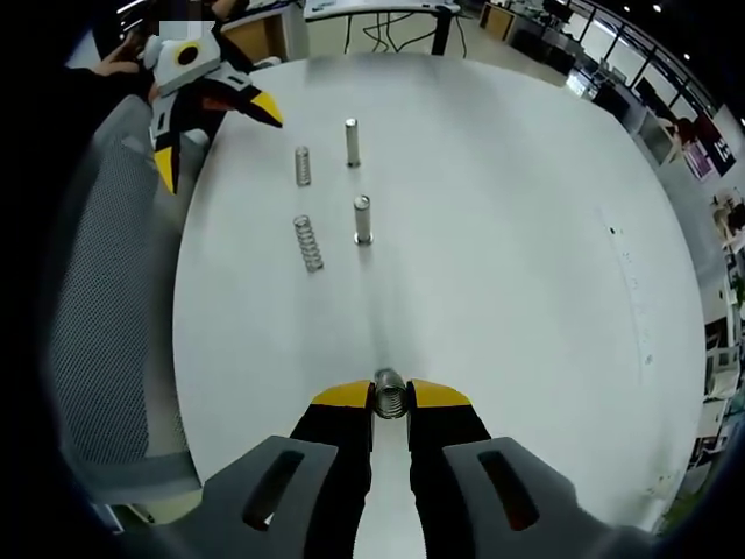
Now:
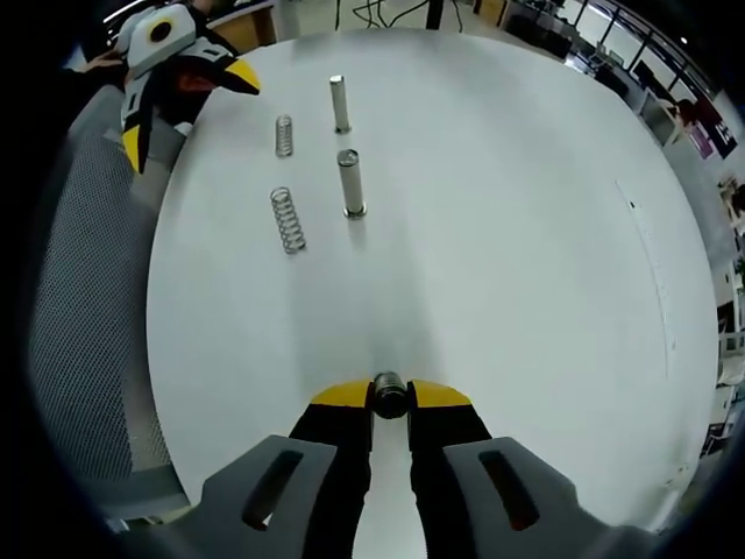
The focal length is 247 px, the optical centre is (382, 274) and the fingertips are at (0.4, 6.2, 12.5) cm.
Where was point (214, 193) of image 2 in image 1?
[239, 212]
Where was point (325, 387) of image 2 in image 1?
[326, 388]
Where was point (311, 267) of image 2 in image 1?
[326, 284]
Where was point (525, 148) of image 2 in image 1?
[514, 180]
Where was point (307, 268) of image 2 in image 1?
[323, 285]
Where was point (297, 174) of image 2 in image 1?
[314, 201]
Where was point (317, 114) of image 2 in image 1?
[330, 146]
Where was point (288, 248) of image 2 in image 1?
[309, 267]
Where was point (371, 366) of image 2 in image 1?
[374, 369]
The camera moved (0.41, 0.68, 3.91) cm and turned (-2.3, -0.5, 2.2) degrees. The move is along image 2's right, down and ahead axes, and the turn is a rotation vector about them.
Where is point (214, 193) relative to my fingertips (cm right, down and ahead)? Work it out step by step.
Same point in image 1: (239, 212)
Lens distortion: too large to triangulate
Depth ≈ 18.1 cm
Right of the camera ≈ -15.5 cm
Down from the camera ≈ -7.5 cm
Offset = (right, down, depth) − fingertips = (-15.5, -7.5, 18.1) − (0.4, 6.2, 12.5) = (-15.9, -13.7, 5.6) cm
Between the fingers? no
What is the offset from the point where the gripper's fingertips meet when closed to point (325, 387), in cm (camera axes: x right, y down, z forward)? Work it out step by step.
Same point in image 1: (326, 388)
Lens distortion: too large to triangulate
Depth ≈ 13.8 cm
Right of the camera ≈ -3.5 cm
Down from the camera ≈ 6.9 cm
Offset = (right, down, depth) − fingertips = (-3.5, 6.9, 13.8) − (0.4, 6.2, 12.5) = (-3.9, 0.7, 1.3) cm
Between the fingers? maybe
